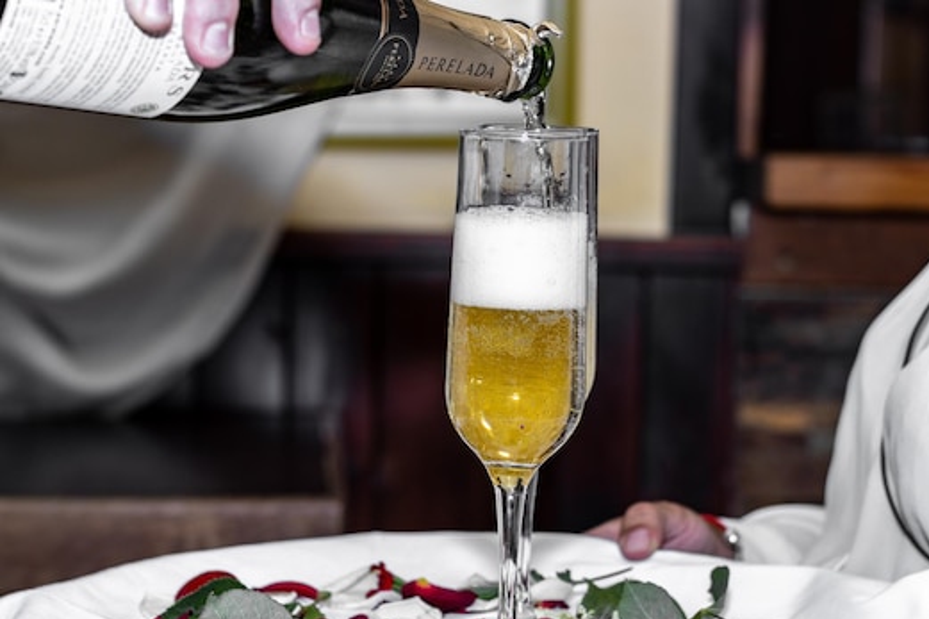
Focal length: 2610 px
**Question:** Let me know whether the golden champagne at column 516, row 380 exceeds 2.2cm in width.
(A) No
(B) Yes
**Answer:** B

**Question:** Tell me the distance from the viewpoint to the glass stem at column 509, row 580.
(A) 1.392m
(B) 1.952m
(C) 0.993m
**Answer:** C

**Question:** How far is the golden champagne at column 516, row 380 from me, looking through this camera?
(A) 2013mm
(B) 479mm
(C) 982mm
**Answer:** C

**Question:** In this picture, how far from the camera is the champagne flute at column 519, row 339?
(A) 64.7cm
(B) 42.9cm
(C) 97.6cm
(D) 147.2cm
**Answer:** C

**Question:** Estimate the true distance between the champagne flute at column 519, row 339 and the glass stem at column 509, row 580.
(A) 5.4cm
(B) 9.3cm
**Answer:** B

